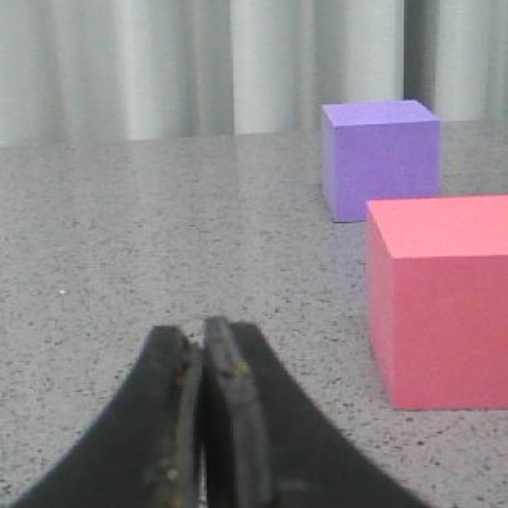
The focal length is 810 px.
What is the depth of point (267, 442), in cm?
8.3
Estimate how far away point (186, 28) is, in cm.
72.2
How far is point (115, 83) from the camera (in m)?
0.724
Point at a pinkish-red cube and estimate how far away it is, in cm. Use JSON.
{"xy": [469, 301], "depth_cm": 28.1}
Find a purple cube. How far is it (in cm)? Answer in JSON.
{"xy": [381, 158], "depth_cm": 47.3}
